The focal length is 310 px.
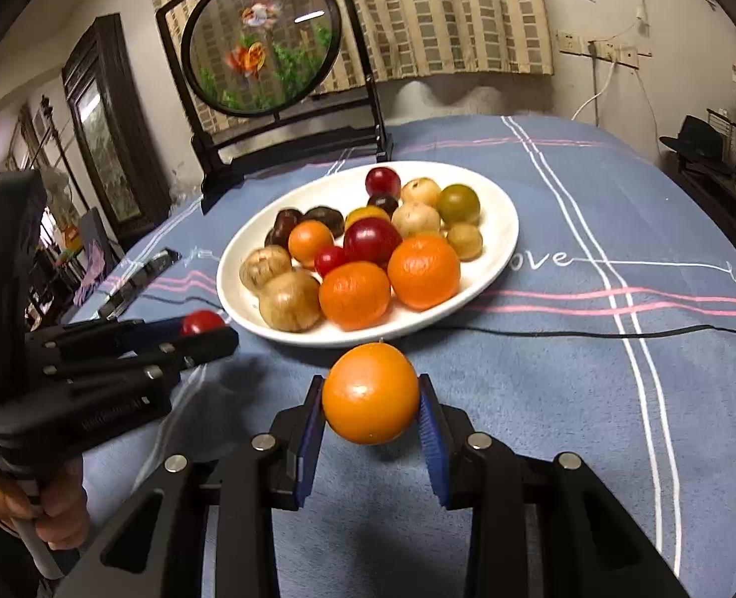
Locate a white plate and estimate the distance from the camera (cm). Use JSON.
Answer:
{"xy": [497, 260], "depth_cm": 17.8}

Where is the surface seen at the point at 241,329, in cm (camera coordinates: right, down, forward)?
(-10.1, 2.4, 23.1)

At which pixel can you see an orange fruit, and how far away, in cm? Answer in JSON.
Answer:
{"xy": [371, 392], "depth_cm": 9.7}

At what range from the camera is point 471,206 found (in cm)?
22.9

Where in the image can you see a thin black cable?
(601, 335)

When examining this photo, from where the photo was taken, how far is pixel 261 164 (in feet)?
1.654

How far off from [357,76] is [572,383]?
0.997 metres

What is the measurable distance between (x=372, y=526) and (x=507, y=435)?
0.077 meters

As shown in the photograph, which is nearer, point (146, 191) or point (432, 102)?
point (432, 102)

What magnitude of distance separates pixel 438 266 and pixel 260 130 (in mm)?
462

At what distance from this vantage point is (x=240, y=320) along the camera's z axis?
187 millimetres

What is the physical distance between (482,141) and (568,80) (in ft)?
2.527

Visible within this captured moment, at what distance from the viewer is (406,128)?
54.4 centimetres

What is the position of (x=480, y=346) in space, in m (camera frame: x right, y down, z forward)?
(0.065, 0.027, 0.167)

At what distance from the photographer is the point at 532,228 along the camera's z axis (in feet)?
0.750

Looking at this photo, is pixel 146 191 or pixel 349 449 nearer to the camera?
pixel 349 449

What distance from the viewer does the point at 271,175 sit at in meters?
0.536

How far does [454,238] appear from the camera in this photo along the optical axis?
21.1cm

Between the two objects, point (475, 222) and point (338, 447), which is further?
point (475, 222)

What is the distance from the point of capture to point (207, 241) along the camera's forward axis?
36.9cm
